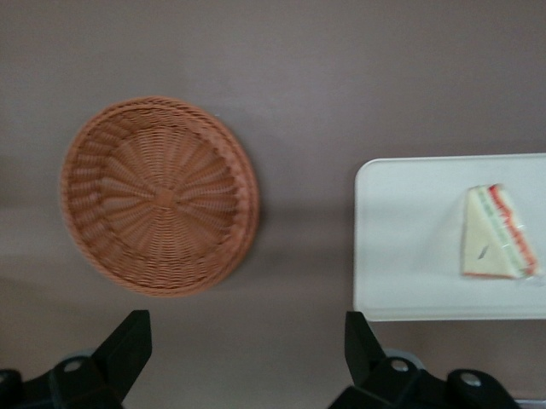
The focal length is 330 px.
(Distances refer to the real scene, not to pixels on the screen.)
Operator: Quick check: how far is point <71, 343> from point <447, 63>?
Robot: About 30.5 in.
Operator: the depth at point <196, 65>?
Robot: It's about 19.3 in away.
Operator: Where along the depth axis is point <347, 60>, counting from the camera?
Robot: It's roughly 18.9 in from the lens.
Operator: Is point <14, 159> more distant from the camera than 40 in? Return a boolean.
Robot: false
Operator: From this vantage point, how far off is point <151, 194>?
Robot: Its depth is about 20.5 in.
